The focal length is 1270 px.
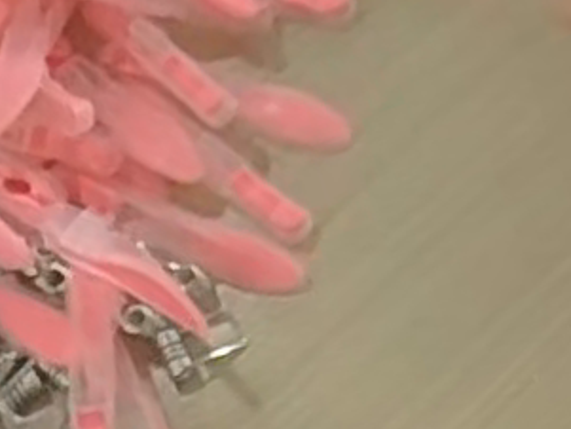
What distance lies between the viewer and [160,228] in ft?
1.169

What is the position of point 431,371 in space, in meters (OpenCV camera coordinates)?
(0.040, 0.043, 0.342)

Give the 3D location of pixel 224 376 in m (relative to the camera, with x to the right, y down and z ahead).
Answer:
(-0.016, 0.044, 0.348)

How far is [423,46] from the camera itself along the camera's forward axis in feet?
1.248

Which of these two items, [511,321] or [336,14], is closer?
[511,321]

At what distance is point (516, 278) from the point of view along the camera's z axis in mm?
347

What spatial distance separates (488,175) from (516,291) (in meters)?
0.036

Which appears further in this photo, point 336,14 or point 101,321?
point 336,14

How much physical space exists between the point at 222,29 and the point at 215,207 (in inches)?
2.15

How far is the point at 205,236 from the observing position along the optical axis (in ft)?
1.173

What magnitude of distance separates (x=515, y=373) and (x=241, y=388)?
74 millimetres

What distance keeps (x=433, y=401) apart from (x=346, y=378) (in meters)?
0.025

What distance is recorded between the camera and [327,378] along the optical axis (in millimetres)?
346

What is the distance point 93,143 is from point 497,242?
0.118 metres

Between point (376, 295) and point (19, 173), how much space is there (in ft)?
0.344

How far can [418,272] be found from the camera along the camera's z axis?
353mm

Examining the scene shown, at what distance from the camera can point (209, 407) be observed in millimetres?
345

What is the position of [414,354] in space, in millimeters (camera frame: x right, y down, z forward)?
(35, 38, 345)

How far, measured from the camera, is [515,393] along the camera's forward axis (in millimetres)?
335

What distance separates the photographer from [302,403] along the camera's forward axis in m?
0.344
